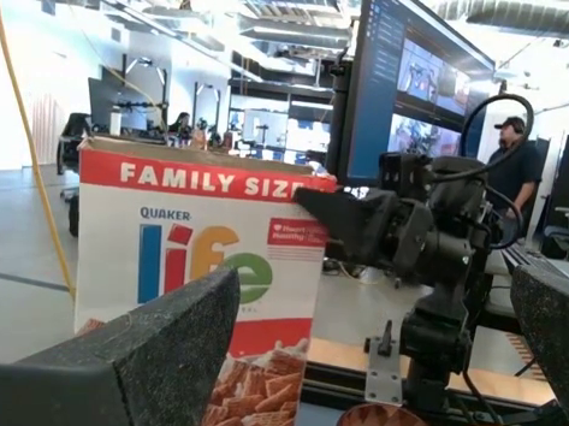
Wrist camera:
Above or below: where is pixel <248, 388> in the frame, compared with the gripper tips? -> Below
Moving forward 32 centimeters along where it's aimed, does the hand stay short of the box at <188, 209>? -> No
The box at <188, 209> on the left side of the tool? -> Yes
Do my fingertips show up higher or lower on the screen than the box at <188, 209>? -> Lower
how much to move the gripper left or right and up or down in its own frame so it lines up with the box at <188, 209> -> Left 13.1 centimeters; down 4.0 centimeters
